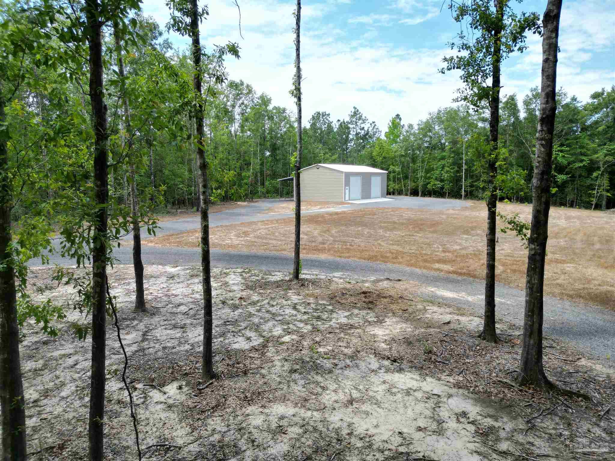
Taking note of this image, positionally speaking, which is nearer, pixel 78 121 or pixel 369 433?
pixel 78 121

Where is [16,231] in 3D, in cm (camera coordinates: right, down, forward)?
(-240, 1, 288)

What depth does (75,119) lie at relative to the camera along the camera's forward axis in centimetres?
233

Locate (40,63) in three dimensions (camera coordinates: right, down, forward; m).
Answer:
(-1.72, -1.08, 2.25)

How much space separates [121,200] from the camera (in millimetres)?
9484

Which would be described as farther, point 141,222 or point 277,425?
point 277,425

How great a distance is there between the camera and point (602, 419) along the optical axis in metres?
4.09

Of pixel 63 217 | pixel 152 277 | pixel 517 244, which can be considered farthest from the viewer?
pixel 517 244

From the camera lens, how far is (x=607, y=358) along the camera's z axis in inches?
224

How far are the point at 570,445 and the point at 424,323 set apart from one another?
343 centimetres

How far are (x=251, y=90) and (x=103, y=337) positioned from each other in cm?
4090

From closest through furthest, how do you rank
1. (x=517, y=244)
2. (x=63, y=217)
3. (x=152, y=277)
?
(x=63, y=217), (x=152, y=277), (x=517, y=244)

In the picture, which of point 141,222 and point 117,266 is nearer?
point 141,222

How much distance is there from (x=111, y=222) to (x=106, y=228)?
0.05 meters

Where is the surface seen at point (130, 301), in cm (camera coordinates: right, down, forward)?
(-421, 169, 832)

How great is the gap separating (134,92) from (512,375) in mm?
5757

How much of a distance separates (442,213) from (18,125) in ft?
95.9

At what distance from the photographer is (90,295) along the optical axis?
251 cm

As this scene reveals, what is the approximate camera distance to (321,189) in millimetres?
38594

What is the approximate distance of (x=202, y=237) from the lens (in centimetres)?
480

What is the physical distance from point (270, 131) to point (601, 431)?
46.0 meters

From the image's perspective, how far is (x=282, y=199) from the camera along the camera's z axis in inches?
1850

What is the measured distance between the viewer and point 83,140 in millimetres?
2504
